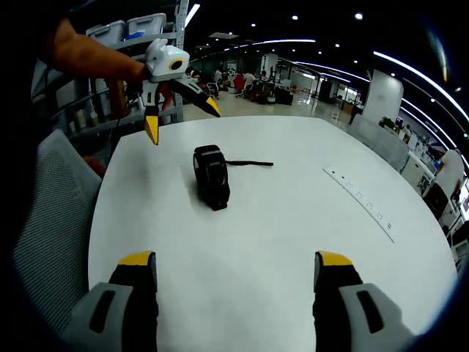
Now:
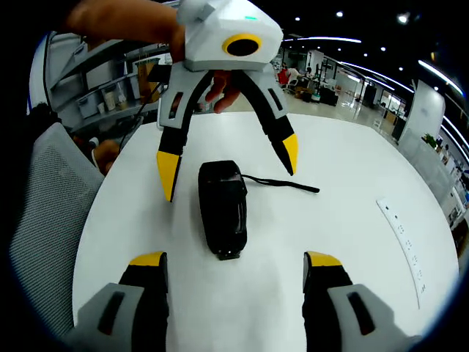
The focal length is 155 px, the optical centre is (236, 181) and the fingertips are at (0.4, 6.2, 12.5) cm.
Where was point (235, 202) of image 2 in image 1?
[220, 163]
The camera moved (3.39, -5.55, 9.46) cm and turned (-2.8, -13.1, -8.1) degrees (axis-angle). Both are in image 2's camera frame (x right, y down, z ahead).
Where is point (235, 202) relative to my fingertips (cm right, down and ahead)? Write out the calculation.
In image 1: (220, 163)
Lens distortion: small
Without the rotation = (220, 163) rotated by (2.8, 13.1, 8.1) degrees = (259, 156)
Shift in y = 156 − 202 = -46 px
Pixels from centre = 156 − 181 = -25 px
Depth = (focal length × move down − pixels from centre × move ahead) / shift = (155 × (-5.55) − (-25) × 9.46) / (-46) = (-860.25 − (-236.5)) / (-46) = -623.75 / (-46) = 13.6 cm
Right of the camera = (x − centre x) × depth / focal length = (235 − 236) × 13.6 / 155 = -0.1 cm
Down from the camera = (y − centre y) × depth / focal length = (202 − 181) × 13.6 / 155 = 1.8 cm
From the fingertips = (right, down, depth) − fingertips = (-0.1, 1.8, 13.6) − (0.4, 6.2, 12.5) = (-0.5, -4.4, 1.1) cm
Would the fingertips close on that exact spot? no
